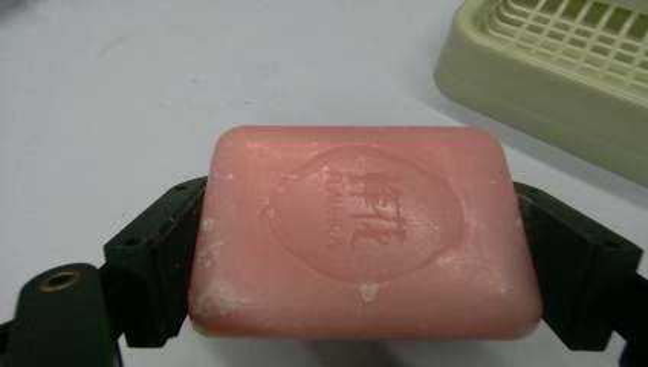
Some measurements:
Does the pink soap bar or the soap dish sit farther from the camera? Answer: the soap dish
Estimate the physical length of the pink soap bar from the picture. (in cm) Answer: roughly 7.1cm
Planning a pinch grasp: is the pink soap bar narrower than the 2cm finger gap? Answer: no
